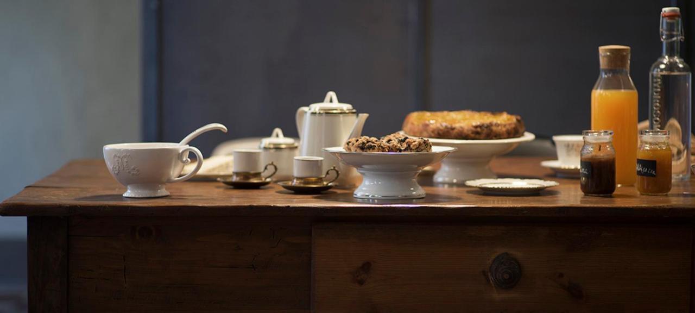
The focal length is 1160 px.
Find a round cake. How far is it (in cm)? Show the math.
Position in the image: (463, 125)
Opposite edges: (403, 124), (523, 125)
Span in pixels = sqrt((523 - 403)^2 + (125 - 124)^2) = 120 px
Real span ≈ 24.1 cm
Distance = focal length * real span / span in pixels = 1160 * 24.1 / 120 = 233.0 cm
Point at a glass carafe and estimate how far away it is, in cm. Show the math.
Position in the image: (617, 109)
Opposite edges: (610, 47), (626, 184)
Span in pixels = sqrt((626 - 610)^2 + (184 - 47)^2) = 138 px
Real span ≈ 26.4 cm
Distance = focal length * real span / span in pixels = 1160 * 26.4 / 138 = 221.9 cm
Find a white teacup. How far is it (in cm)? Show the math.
Position in the image: (149, 166)
Opposite edges: (106, 166), (202, 164)
Span in pixels = sqrt((202 - 106)^2 + (166 - 164)^2) = 96 px
Real span ≈ 17.0 cm
Distance = focal length * real span / span in pixels = 1160 * 17.0 / 96 = 205.4 cm
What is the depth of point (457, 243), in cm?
196.7
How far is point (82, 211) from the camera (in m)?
1.966
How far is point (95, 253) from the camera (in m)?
1.985
